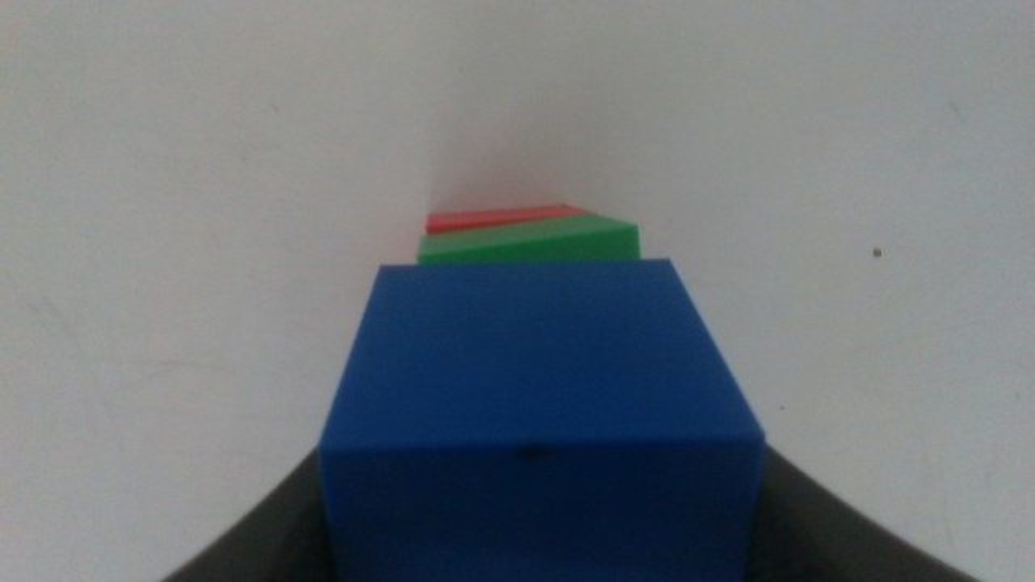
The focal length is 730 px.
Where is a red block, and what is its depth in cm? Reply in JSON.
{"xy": [450, 220], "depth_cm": 24.3}
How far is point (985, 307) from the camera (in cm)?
28.6
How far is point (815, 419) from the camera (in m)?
0.282
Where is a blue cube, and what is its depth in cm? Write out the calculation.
Position in the image: (544, 442)
Edge pixels: (327, 421), (756, 421)
Apparent span = 756 - 327 = 429 px
Physical span ≈ 6.1 cm
Distance = focal length * physical span / apparent span = 730 * 6.1 / 429 = 10.4 cm
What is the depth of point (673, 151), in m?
0.261
